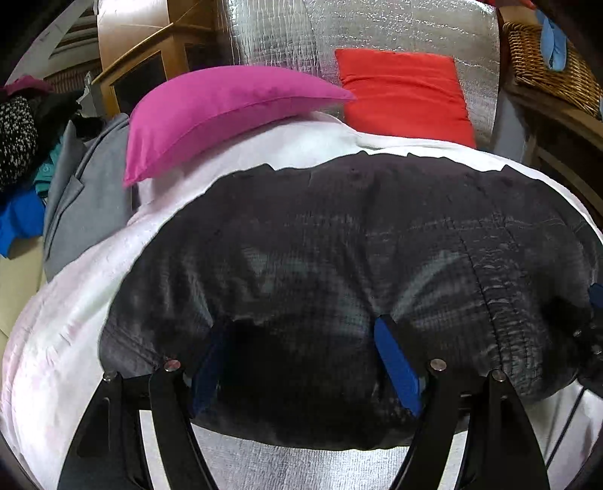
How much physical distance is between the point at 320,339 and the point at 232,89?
0.382 metres

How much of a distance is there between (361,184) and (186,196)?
33.3 centimetres

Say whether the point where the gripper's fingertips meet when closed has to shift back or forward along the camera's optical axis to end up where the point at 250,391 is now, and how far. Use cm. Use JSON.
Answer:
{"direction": "back", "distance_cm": 3.6}

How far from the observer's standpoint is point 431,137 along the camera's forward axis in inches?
19.71

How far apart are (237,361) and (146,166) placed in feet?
1.016

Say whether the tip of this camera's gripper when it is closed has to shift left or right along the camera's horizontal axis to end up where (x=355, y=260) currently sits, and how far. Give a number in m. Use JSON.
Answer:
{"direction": "right", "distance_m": 0.032}

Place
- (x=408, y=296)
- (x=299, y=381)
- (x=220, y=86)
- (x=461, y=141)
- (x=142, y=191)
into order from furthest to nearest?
(x=461, y=141) → (x=142, y=191) → (x=220, y=86) → (x=408, y=296) → (x=299, y=381)

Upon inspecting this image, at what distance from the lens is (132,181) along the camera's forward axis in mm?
259

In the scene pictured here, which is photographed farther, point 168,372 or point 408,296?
point 408,296

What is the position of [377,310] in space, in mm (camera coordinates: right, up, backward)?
(41, -29, -119)

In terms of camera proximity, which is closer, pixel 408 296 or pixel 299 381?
pixel 299 381

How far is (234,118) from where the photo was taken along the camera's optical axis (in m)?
0.296

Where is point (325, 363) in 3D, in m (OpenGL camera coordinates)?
(0.011, -0.050, -0.102)

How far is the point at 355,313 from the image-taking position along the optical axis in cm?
11.8

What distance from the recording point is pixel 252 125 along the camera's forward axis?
12.59 inches

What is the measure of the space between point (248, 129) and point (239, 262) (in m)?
0.321

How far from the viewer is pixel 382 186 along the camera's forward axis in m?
0.183

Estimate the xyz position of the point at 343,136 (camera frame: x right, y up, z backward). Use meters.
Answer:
(0.087, 0.247, -0.426)

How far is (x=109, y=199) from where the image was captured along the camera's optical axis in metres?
0.338

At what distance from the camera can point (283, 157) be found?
1.275 ft

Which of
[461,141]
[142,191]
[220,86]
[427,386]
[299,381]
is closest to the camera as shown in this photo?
[427,386]

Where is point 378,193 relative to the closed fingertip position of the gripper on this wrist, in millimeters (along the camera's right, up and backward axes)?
(63, 87, -47)

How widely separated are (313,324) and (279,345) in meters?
0.021

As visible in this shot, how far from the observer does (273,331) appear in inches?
4.51

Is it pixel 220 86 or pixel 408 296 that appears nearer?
pixel 408 296

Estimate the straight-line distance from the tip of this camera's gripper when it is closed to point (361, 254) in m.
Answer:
0.053

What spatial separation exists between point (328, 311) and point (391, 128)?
0.590 meters
